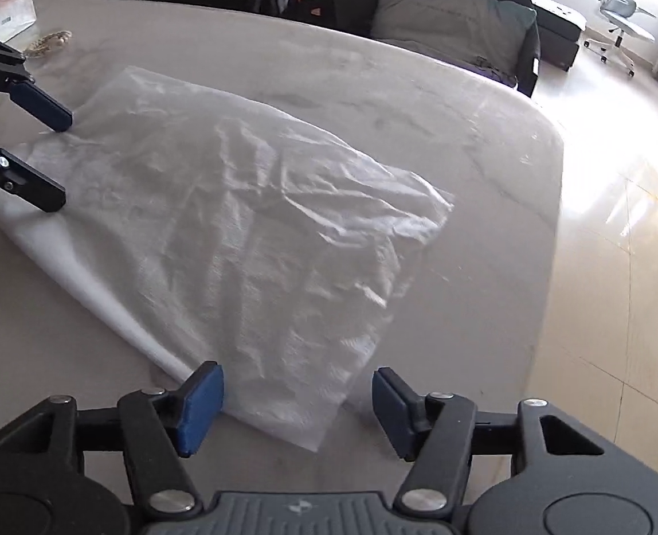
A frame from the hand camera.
Comparing the surface at (273, 143) and the surface at (574, 375), the smaller distance from the camera belongs to the surface at (273, 143).
Comparing the surface at (631, 46) and the surface at (638, 131), the smaller distance from the camera belongs to the surface at (638, 131).
Comparing the surface at (67, 414) and the surface at (593, 281), the smaller distance from the camera belongs to the surface at (67, 414).
The estimated distance from the surface at (638, 131) to the surface at (631, 46) is 193.5 cm.
The range from the camera to the surface at (504, 264) is 22.5 cm.
Measured in 3D, the distance from the surface at (273, 143) to the surface at (504, 264) is 15.3 cm.
